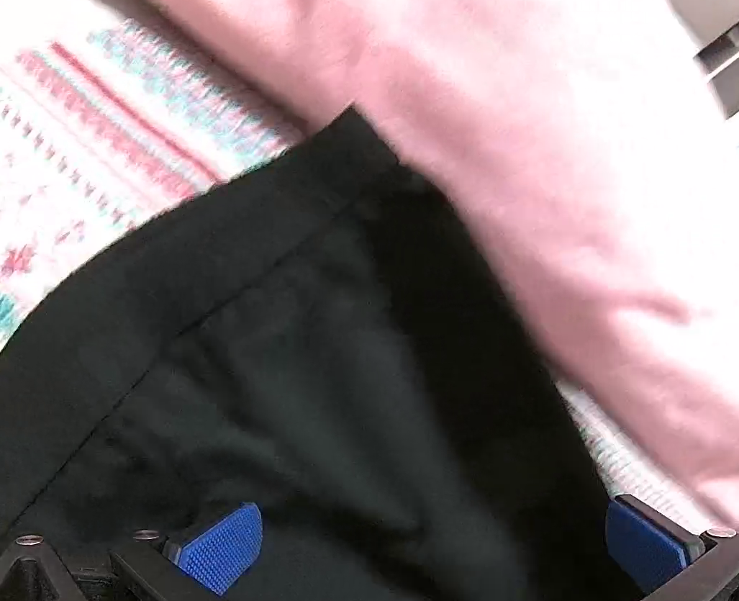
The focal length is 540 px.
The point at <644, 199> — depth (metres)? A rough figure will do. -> About 0.36 metres.
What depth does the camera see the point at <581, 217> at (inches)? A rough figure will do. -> About 14 inches.
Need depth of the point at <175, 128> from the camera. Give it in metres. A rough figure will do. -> About 0.30 metres.
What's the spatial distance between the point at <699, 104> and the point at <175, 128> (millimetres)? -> About 421 millimetres.
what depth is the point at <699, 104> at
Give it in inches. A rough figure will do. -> About 15 inches.
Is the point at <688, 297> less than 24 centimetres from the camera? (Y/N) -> N.
